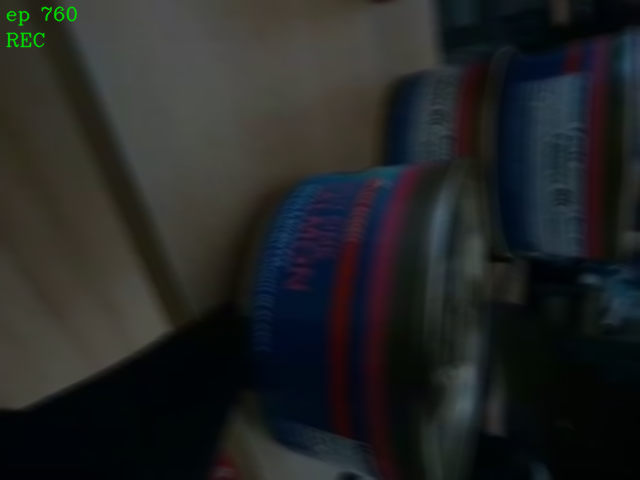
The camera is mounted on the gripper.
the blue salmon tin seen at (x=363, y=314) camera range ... 8.4 cm
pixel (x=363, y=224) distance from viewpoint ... 9.2 cm
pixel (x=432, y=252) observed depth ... 8.3 cm
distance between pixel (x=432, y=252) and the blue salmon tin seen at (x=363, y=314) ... 1.8 cm
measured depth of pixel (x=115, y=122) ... 8.2 cm
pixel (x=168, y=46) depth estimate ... 9.2 cm
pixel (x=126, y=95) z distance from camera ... 8.4 cm
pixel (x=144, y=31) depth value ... 8.7 cm
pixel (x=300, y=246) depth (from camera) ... 9.6 cm
